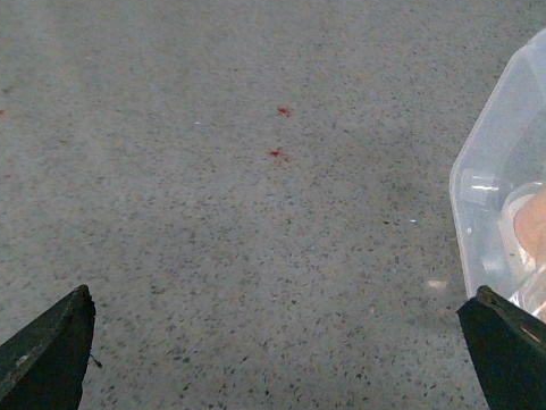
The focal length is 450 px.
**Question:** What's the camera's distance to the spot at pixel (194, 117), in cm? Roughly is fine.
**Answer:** 35cm

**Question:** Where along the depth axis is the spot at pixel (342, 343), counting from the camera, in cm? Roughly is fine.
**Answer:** 23cm

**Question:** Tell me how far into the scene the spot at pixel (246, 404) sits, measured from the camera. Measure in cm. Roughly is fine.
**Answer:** 21cm

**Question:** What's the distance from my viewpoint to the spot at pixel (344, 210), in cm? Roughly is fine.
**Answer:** 28cm

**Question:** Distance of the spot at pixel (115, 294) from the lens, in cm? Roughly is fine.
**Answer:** 26cm

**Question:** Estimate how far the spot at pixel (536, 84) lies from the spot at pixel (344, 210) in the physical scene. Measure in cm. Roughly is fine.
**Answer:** 14cm

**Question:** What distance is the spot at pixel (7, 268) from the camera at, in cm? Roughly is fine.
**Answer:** 27cm

